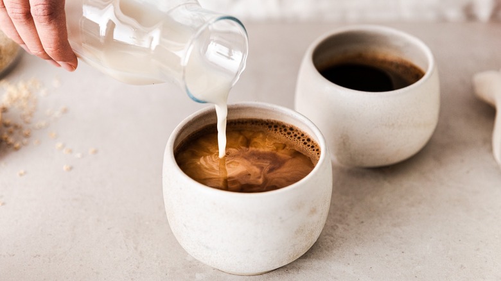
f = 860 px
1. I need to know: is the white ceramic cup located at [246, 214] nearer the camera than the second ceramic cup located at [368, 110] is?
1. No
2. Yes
2
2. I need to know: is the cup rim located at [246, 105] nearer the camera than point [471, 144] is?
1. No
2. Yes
2
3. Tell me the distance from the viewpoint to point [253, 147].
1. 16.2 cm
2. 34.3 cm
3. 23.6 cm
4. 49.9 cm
4
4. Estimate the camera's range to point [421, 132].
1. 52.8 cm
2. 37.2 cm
1
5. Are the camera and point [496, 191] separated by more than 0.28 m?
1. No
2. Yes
2
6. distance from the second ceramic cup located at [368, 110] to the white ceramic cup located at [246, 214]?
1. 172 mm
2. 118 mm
2
